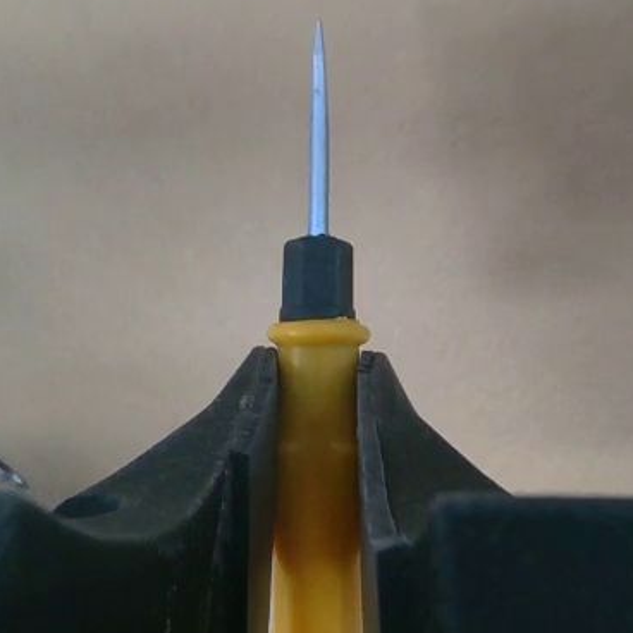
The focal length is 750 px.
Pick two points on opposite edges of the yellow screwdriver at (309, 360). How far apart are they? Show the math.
Real size ~ 1.4 cm
Endpoints: (279, 360), (358, 360)
Size in pixels = 358 - 279 = 79 px
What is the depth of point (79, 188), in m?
0.250
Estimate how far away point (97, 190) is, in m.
0.248
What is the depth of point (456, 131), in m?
0.206
